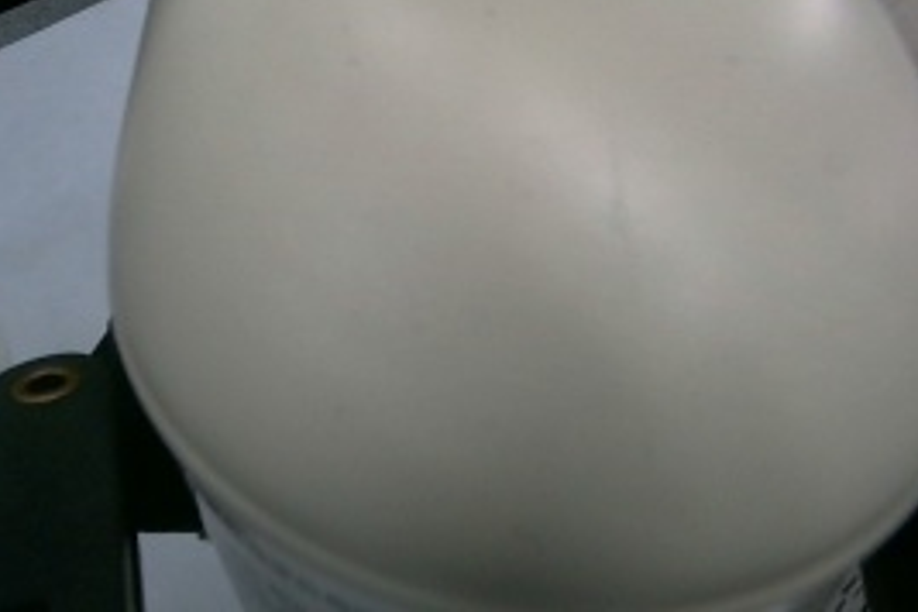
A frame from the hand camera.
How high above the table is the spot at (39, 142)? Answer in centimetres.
0

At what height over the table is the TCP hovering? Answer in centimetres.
22

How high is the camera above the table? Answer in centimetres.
32

